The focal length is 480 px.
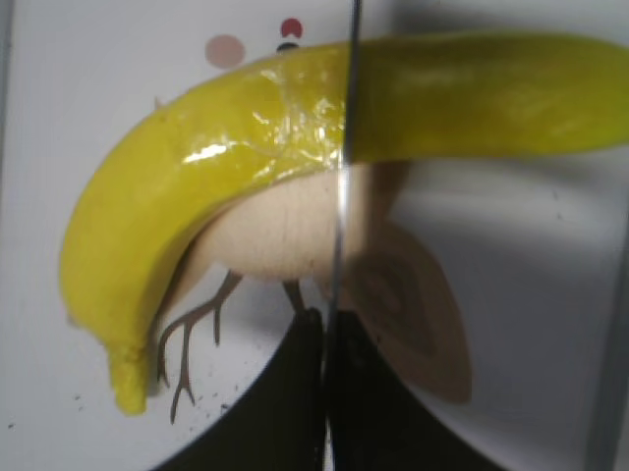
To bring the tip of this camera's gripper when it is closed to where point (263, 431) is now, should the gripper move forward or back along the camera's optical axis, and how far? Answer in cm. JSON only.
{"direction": "back", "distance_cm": 5.0}

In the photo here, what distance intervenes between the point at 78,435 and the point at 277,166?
13.1 centimetres

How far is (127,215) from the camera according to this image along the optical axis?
0.127m

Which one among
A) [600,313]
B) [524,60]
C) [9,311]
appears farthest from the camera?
[9,311]

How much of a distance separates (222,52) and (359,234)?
72 mm

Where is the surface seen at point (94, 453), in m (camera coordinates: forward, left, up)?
(0.176, 0.081, -0.084)

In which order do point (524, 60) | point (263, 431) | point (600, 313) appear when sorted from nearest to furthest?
point (263, 431) → point (524, 60) → point (600, 313)

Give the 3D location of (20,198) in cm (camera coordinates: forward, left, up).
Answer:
(17.1, 10.4, 0.8)

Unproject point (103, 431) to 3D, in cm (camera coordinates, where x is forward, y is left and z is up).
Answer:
(17.4, 7.7, -7.5)

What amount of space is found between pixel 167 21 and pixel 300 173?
0.075 metres

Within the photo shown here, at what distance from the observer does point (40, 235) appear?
171 millimetres

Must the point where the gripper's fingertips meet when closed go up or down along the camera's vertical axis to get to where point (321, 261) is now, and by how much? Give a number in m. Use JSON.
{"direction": "up", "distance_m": 0.019}

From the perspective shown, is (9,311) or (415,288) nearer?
(415,288)

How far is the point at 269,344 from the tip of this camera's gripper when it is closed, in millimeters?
45

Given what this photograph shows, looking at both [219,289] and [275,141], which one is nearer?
[275,141]

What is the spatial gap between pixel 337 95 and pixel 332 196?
4.1 cm

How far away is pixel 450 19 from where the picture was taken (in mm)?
143

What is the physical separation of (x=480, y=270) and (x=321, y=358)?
0.067m

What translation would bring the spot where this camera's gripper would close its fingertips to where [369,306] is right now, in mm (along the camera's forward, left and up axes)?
(34, -14, 5)

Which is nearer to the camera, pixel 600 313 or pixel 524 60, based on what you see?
pixel 524 60

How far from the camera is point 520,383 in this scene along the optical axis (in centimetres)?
14.9

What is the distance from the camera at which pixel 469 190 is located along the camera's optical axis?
146 millimetres

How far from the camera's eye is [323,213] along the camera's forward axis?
0.501 ft

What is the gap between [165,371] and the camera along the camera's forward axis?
16.8cm

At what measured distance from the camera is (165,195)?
0.125 m

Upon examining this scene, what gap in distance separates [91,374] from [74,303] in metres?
0.048

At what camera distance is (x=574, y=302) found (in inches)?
5.70
